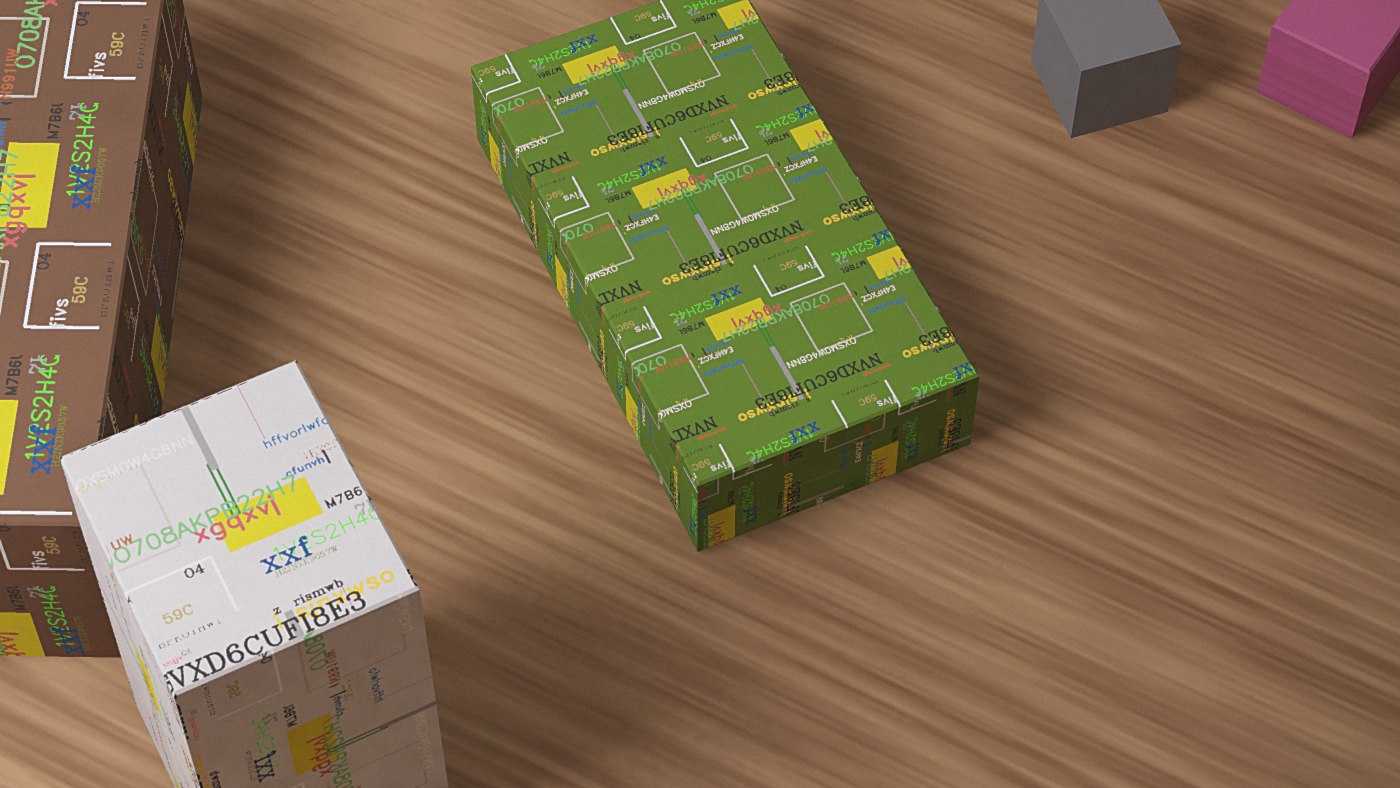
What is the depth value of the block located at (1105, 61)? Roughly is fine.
99 cm.
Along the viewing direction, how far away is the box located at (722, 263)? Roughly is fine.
94 cm.
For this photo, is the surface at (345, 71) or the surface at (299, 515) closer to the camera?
The surface at (299, 515).
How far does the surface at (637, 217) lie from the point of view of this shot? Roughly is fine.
95 cm.
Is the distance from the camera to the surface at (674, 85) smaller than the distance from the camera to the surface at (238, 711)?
Nope.
